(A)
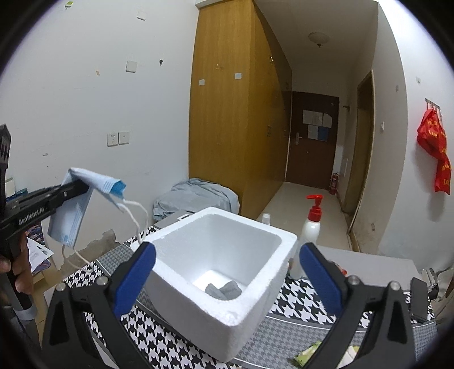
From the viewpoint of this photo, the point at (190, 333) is 18 cm away.
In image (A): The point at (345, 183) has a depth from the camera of 246 cm.
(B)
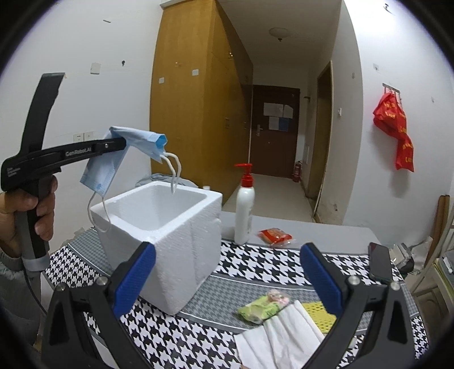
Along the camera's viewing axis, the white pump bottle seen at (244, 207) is 39 cm out.
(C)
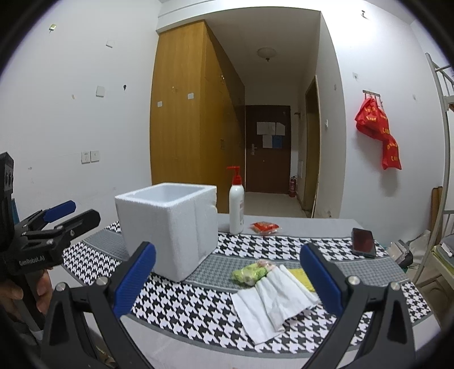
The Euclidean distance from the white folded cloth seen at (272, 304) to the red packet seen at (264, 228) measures 28 cm.
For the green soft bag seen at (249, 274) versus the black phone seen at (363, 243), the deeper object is the black phone.
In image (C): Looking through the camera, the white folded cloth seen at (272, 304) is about 23 cm away.
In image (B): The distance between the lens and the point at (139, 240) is 17 cm.
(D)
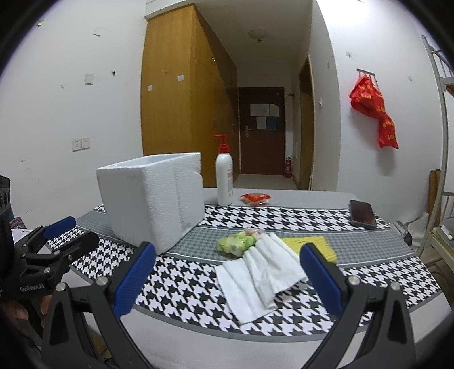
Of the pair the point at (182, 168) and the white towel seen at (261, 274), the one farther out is the point at (182, 168).
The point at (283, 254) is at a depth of 23 cm.
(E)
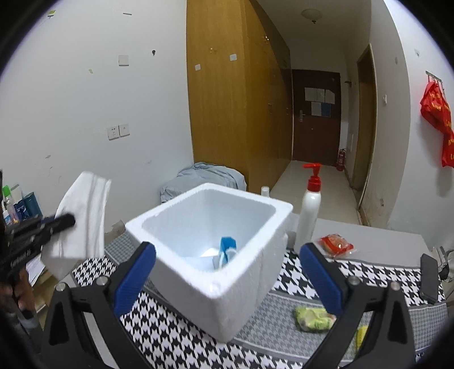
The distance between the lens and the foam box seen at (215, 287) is 13 cm.
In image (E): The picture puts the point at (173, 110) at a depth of 134 cm.
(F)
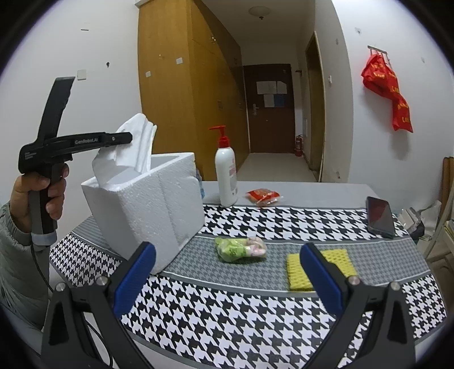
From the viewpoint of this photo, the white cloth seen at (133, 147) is 24 cm away.
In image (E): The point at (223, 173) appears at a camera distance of 146 cm.
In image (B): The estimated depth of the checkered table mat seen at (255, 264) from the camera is 36 cm.
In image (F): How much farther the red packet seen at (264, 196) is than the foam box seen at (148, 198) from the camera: 19 cm.
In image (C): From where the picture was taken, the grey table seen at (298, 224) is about 56 cm away.
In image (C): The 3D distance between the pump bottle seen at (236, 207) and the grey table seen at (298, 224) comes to 24 cm.
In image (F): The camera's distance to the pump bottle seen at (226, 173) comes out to 40 cm.
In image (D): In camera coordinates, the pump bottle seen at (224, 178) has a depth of 47 cm.
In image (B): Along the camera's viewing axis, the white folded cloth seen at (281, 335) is 18 cm out.
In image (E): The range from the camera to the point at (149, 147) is 122 cm.
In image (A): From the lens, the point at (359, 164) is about 202 cm away.
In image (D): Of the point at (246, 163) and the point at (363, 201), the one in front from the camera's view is the point at (363, 201).
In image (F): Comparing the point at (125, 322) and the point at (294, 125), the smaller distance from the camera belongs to the point at (125, 322).
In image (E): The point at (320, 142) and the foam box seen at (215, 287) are 382 cm apart.
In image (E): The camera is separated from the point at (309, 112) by 304 cm.
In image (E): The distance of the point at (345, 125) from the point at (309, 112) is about 80 cm.
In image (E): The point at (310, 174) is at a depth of 287 cm.
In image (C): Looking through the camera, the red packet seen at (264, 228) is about 50 cm away.
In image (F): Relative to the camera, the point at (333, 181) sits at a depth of 153 cm.
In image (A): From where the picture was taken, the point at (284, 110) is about 261 cm away.
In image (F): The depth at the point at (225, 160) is 39 cm.
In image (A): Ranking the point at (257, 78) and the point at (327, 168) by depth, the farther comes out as the point at (327, 168).
